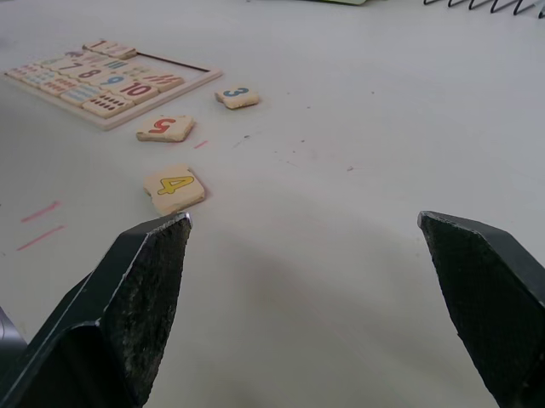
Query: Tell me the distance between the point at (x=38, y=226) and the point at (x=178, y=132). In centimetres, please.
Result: 9.9
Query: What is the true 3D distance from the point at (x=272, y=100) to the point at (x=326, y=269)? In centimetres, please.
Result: 16.8
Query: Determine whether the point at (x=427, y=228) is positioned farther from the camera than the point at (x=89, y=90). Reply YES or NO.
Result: NO
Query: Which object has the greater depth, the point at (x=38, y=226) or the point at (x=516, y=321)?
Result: point at (x=38, y=226)
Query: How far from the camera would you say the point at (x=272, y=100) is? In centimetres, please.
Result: 26.4
